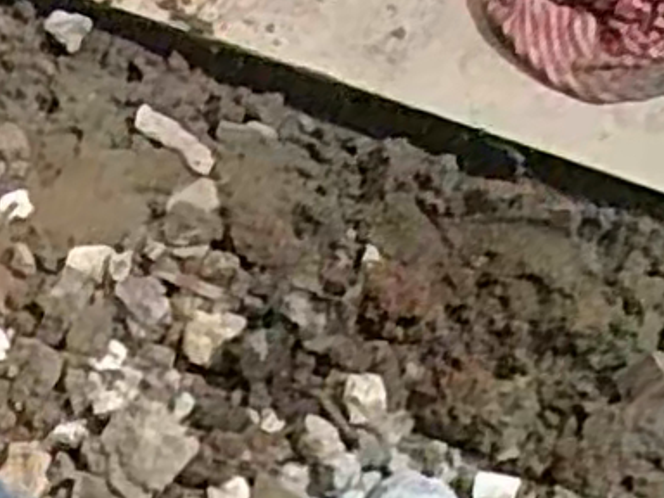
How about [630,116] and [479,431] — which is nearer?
[479,431]

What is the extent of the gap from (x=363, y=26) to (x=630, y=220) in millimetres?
210

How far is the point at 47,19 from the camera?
719mm

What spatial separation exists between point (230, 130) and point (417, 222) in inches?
5.13

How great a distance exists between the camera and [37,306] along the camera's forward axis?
0.582 metres

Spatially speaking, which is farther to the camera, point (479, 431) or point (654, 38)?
point (654, 38)

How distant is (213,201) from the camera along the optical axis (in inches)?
25.38

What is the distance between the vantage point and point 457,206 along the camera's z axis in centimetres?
61.9

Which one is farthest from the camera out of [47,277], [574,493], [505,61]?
[505,61]

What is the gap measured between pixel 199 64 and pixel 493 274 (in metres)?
0.233

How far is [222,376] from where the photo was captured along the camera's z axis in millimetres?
566

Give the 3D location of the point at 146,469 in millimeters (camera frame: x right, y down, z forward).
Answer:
(-84, 99, 508)

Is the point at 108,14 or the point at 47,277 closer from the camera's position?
the point at 47,277

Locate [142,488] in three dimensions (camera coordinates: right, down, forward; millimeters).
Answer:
(-86, 109, 515)

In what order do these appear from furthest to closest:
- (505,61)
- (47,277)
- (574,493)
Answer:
(505,61)
(47,277)
(574,493)

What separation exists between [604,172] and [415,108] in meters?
0.110

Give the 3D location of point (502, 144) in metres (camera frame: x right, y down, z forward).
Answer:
(0.095, -0.059, 0.636)

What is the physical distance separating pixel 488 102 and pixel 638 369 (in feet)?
0.577

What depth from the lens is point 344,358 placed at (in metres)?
0.567

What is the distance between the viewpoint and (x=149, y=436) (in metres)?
0.512

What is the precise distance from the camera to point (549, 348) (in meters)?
0.583

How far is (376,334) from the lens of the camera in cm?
59.3

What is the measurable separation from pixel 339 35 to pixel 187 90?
3.96 inches
